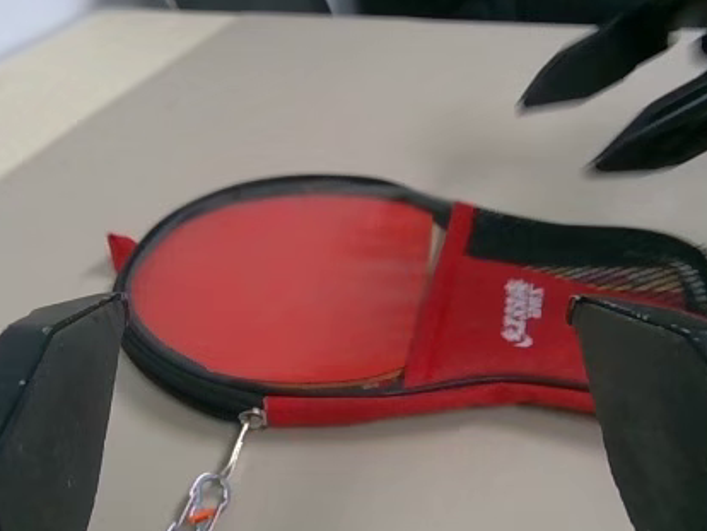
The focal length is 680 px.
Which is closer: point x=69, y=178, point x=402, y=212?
point x=402, y=212
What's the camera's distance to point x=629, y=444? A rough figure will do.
91 mm
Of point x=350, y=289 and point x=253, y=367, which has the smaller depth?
point x=253, y=367
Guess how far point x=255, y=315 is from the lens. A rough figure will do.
311 mm
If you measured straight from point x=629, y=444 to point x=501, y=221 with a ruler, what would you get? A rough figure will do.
272 mm
